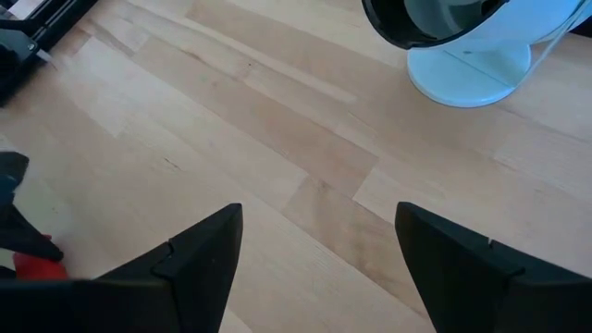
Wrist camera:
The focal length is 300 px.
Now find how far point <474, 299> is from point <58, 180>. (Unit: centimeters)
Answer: ~44.8 centimetres
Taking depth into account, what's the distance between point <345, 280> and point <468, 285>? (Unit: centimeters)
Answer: ~18.9 centimetres
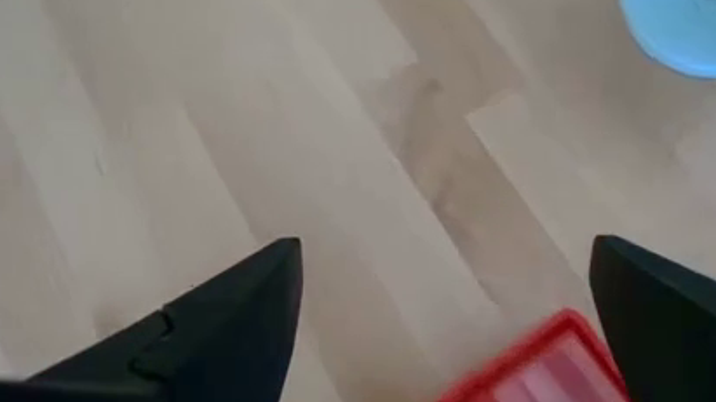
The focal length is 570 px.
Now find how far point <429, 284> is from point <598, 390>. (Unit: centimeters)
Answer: ~10.4 centimetres
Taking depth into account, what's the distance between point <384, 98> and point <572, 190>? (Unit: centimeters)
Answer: ~12.3 centimetres
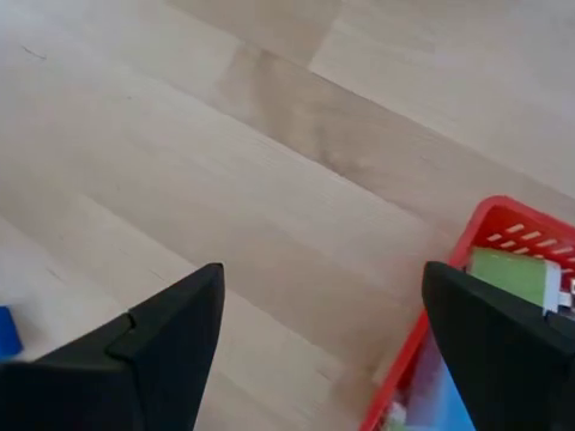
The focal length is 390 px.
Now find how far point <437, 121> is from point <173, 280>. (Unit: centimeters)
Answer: ~18.6 centimetres
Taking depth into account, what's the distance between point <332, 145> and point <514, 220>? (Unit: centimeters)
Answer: ~10.7 centimetres
